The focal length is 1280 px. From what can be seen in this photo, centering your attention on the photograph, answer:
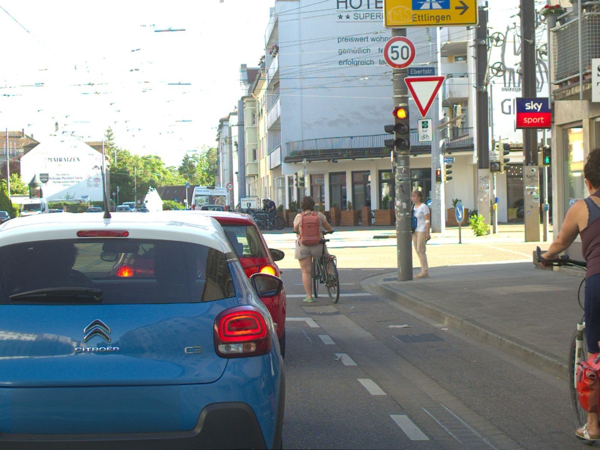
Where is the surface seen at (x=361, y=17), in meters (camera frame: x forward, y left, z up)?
(73.92, -3.52, 11.89)

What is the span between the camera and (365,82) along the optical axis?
74079 millimetres

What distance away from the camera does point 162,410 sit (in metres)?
5.50

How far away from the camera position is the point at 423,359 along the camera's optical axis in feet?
42.0

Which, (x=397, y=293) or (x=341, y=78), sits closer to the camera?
(x=397, y=293)

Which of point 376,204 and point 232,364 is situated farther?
point 376,204

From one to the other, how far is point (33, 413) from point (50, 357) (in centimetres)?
25

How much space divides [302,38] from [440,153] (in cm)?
1351

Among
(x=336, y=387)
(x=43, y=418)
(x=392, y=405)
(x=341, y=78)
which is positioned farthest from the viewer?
(x=341, y=78)

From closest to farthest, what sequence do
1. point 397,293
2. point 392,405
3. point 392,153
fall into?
1. point 392,405
2. point 397,293
3. point 392,153

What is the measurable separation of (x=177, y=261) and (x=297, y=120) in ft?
225

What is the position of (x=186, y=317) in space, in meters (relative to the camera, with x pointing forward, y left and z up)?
(5.68, 0.50, -0.40)

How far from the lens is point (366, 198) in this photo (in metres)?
72.3

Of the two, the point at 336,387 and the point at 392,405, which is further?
the point at 336,387

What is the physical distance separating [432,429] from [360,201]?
59.1 metres

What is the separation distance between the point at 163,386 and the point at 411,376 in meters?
6.48

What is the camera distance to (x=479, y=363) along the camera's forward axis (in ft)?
39.9

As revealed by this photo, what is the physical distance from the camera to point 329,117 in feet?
243

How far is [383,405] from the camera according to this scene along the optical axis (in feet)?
32.6

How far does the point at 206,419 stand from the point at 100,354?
0.54m

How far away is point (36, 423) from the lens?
212 inches

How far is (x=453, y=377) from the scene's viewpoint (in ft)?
37.6

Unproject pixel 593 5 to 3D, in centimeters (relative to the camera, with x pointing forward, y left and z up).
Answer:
(1916, -436, 324)
